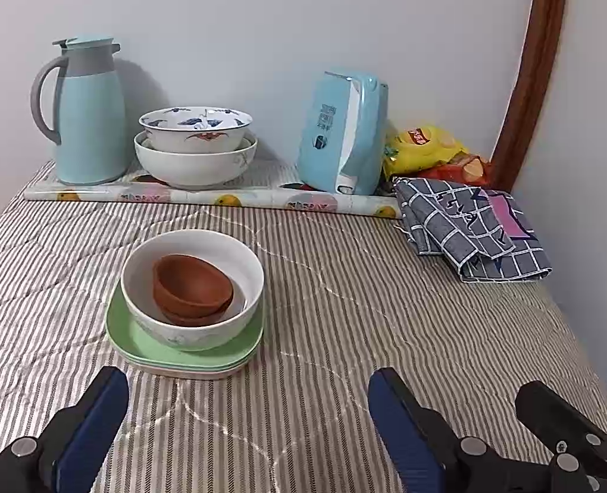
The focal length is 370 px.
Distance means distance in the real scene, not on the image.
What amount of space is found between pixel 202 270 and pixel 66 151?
0.359m

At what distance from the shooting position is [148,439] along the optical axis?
24.0 cm

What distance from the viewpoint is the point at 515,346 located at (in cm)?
41.3

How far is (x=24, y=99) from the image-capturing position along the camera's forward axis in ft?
1.691

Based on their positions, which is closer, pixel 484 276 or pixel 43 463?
pixel 43 463

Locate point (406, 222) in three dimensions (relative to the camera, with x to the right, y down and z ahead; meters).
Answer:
(0.162, -0.038, 0.560)

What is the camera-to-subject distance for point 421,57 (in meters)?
0.639

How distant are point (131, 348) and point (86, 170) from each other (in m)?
0.360

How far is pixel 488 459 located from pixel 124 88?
0.706 metres

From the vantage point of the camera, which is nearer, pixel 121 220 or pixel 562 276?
pixel 121 220

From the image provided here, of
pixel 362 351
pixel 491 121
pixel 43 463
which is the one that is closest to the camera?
pixel 43 463

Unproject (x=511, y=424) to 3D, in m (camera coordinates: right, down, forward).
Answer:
(0.232, 0.182, 0.314)

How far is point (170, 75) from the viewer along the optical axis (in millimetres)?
577

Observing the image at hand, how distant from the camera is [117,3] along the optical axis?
0.474 m

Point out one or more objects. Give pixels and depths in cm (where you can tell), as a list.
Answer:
- white bowl (195, 297)
- tabletop (314, 457): 26.0 cm

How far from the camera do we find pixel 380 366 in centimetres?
34.9

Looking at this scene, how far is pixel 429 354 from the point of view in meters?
0.373

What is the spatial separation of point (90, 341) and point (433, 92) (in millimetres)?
743
